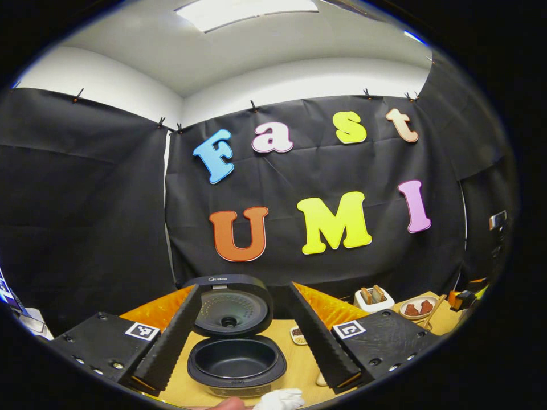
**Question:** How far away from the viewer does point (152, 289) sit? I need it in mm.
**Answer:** Looks like 696 mm.

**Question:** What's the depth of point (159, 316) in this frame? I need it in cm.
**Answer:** That's 7.6 cm.

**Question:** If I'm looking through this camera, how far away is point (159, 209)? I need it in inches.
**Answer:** I'd say 34.6 in.

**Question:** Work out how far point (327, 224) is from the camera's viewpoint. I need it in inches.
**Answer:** Around 31.3 in.

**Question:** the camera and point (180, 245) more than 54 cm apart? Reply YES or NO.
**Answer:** YES

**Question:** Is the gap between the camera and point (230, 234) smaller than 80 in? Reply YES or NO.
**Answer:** YES

